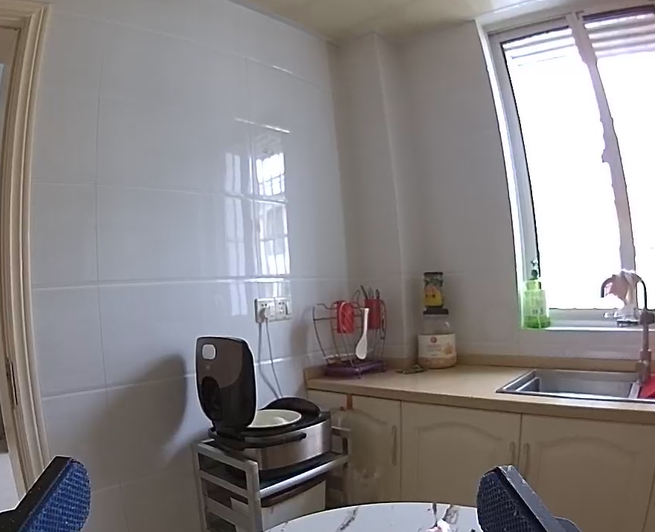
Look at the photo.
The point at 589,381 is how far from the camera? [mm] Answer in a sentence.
From where the picture was taken, the point at 589,381 is about 1446 millimetres away.
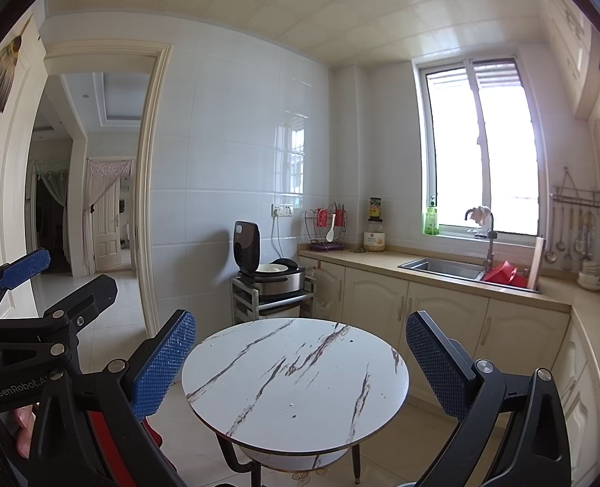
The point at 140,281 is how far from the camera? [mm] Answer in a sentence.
From where the picture was taken, the point at 140,281 is about 1125 millimetres away.
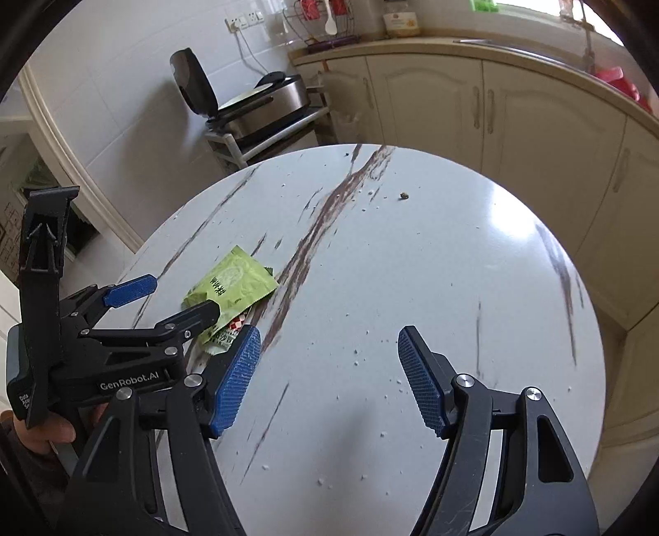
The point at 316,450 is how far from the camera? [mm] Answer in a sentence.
From where the picture was taken, the point at 316,450 is about 116 millimetres away.
